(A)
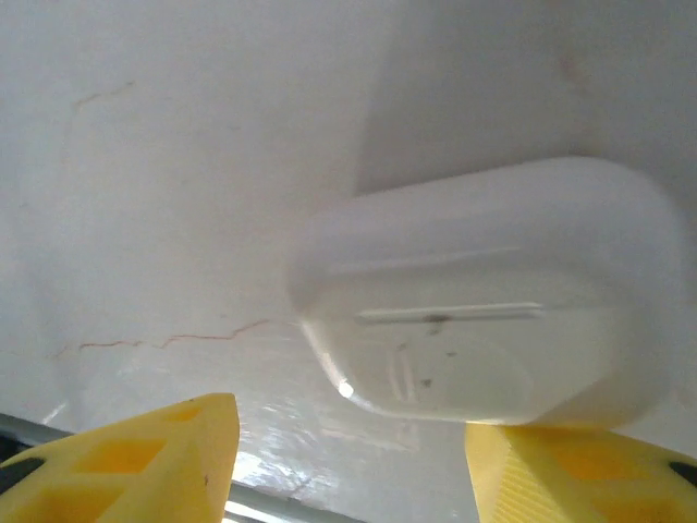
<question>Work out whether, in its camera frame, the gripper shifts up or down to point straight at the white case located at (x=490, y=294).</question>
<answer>up</answer>
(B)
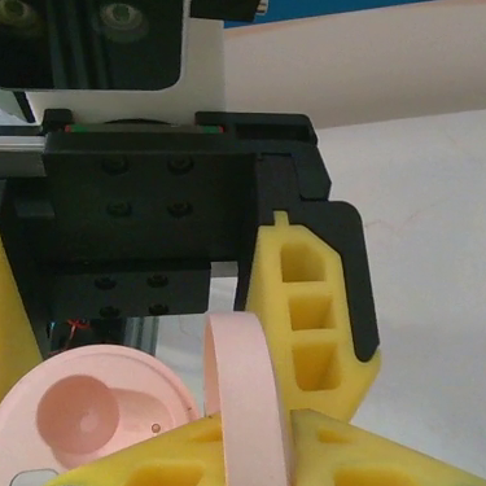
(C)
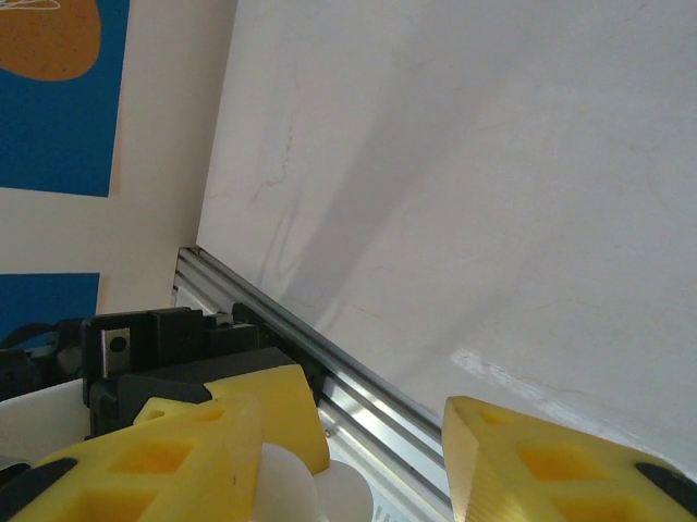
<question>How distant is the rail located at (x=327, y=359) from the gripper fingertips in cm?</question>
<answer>40.3 cm</answer>
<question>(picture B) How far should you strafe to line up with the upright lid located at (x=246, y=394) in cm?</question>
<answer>left 0.3 cm</answer>
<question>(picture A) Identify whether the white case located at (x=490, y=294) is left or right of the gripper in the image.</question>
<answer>right</answer>
